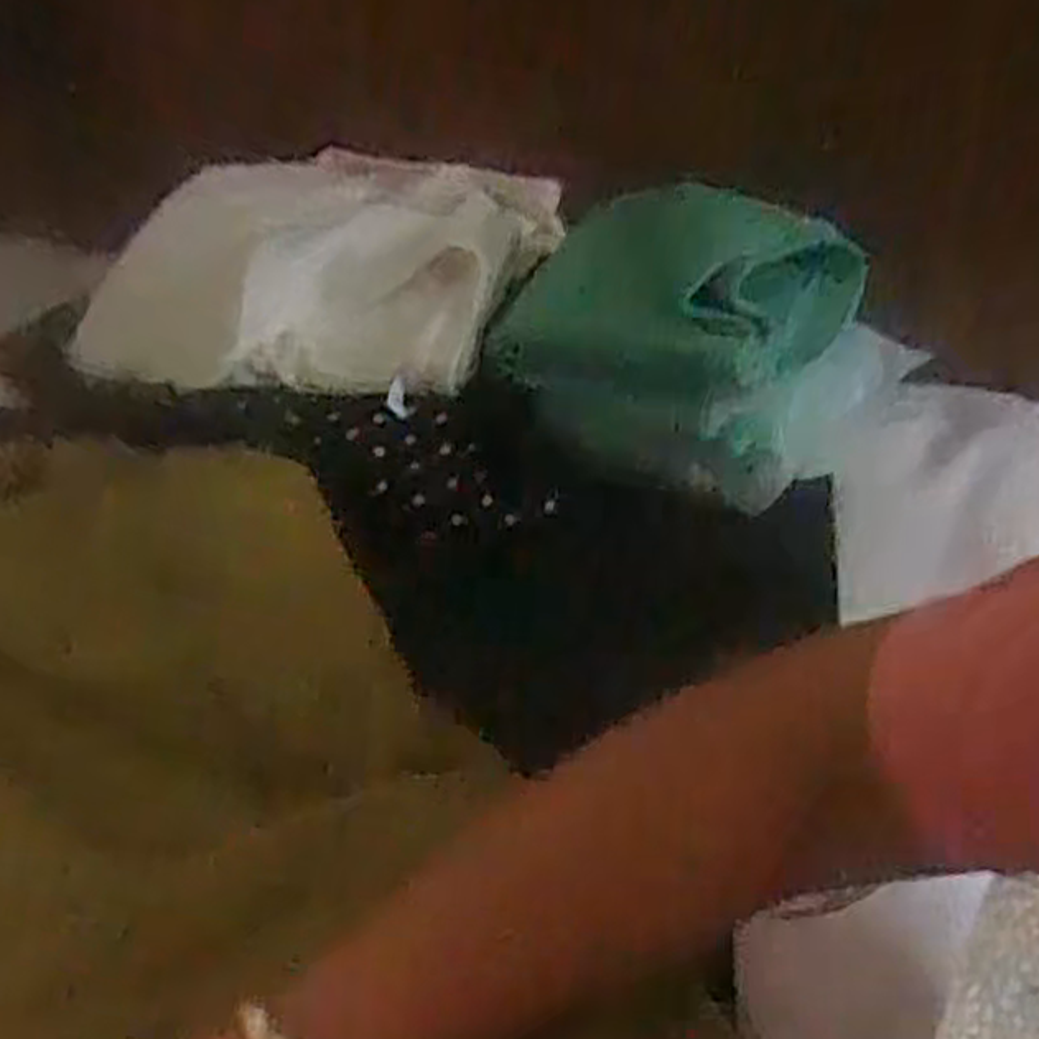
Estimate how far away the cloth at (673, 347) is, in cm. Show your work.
Edges: (487, 332), (800, 456)
Physical span ≈ 16.1 cm
Span in pixels = √((800 − 487)² + (456 − 332)²) = 337 px
Focal length ≈ 1230 px
Depth = focal length × physical span / span in pixels = 1230 × 16.1 / 337 = 58.8 cm
